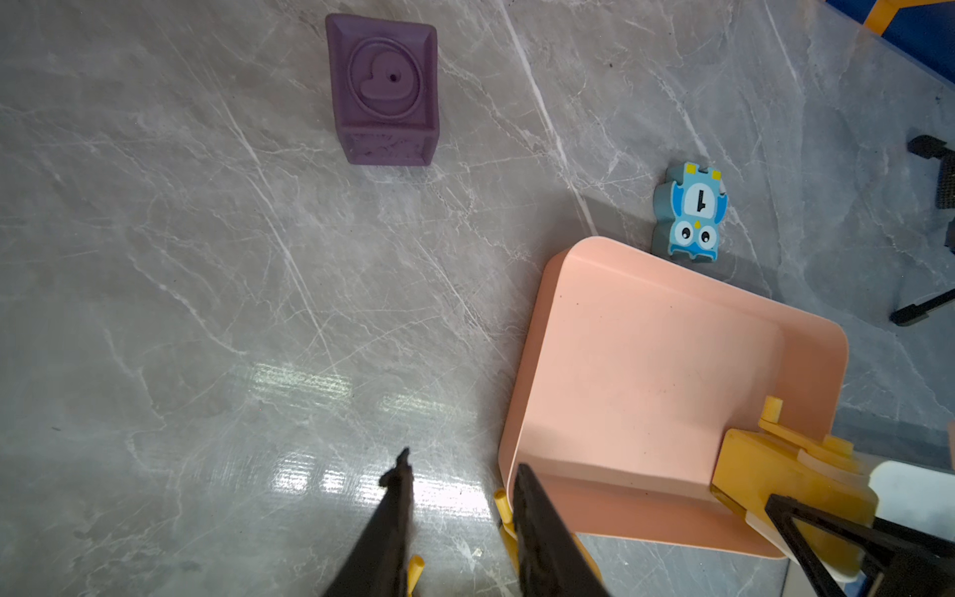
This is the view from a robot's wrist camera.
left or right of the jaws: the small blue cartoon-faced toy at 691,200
Right.
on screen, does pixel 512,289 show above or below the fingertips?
Above.
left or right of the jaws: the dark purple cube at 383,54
Left.
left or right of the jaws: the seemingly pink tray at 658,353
Right.
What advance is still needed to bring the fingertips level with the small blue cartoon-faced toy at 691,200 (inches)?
8.0 inches.
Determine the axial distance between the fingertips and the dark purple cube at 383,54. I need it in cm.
14.7 centimeters.
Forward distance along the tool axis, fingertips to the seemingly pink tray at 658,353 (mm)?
167 millimeters.
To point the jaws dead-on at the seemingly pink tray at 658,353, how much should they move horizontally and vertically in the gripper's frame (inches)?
Right by 6.3 inches, then down by 3.2 inches.
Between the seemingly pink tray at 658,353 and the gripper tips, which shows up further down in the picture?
The gripper tips.
